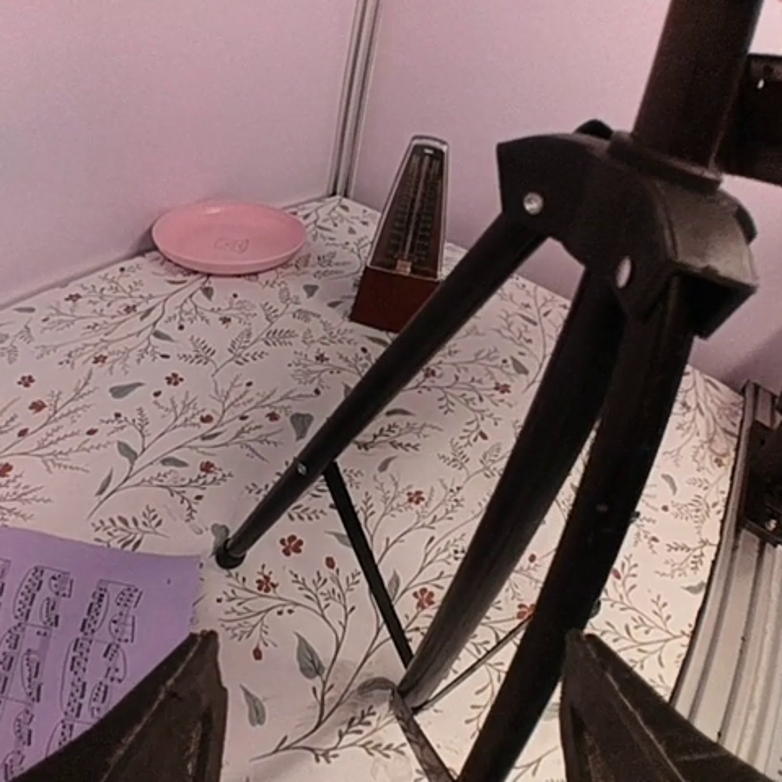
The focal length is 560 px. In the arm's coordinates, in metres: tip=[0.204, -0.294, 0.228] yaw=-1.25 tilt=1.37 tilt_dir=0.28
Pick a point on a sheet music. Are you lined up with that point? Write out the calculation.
Sheet music: pixel (13, 634)
Going straight down, the gripper lands: below the picture
Gap right in the picture: about -0.190 m
Gap up in the picture: about 0.073 m
Picture right, in the arm's axes = (cos(yaw), sin(yaw)) = (cos(-1.25), sin(-1.25)) = (0.315, -0.949)
Picture up, in the arm's axes = (-sin(yaw), cos(yaw)) = (0.949, 0.315)
Move = gap right * picture right + gap up * picture up = -0.190 * (0.315, -0.949) + 0.073 * (0.949, 0.315) = (0.009, 0.203) m
New position = tip + move = (0.204, -0.294) + (0.009, 0.203) = (0.213, -0.091) m
Distance to move = sqrt(0.009^2 + 0.203^2) = 0.203 m
Lined up (within 0.02 m)? 0.203 >= 0.02, so no
